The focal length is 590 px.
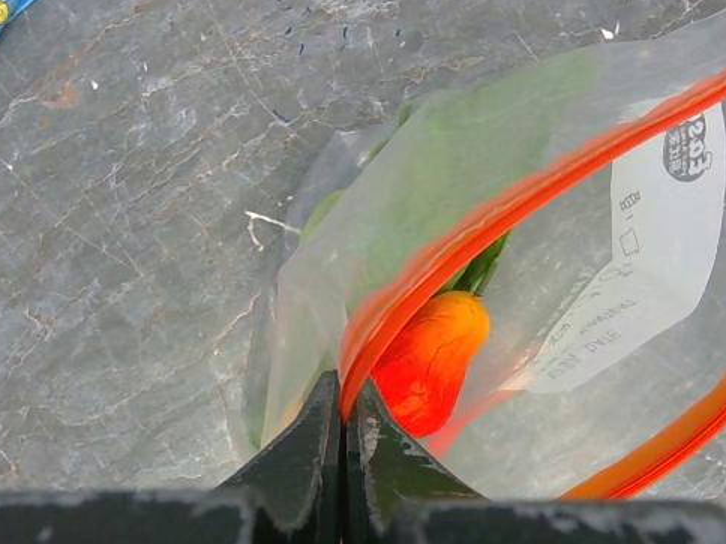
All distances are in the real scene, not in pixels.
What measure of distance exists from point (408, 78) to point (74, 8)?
20.9cm

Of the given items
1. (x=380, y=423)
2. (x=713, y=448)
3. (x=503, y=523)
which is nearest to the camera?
(x=503, y=523)

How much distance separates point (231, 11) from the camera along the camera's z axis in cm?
36.0

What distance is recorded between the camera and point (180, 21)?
1.183ft

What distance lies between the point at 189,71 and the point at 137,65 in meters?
0.033

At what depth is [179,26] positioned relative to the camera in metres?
0.360

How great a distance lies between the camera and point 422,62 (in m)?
0.359

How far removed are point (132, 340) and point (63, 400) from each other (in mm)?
58

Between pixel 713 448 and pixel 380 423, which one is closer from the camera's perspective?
pixel 380 423

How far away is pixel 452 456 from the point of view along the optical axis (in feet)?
1.148

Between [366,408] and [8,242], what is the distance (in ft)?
1.084

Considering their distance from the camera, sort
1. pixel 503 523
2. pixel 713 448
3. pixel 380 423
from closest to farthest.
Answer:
pixel 503 523, pixel 380 423, pixel 713 448

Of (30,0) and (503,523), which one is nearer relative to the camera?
(503,523)

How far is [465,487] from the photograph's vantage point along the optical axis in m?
0.077

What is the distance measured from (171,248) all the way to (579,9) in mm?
284

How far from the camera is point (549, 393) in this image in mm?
351

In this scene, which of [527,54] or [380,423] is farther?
[527,54]

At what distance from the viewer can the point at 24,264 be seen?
357 millimetres

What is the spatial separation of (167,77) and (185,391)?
7.56 inches

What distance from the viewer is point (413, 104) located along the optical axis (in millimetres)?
357

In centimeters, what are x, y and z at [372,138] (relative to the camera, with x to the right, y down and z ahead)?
(0.6, -8.0, 35.7)

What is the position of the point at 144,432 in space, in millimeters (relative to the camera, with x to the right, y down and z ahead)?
(-134, 99, 352)

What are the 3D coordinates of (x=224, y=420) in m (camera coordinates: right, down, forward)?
(-0.085, 0.091, 0.352)
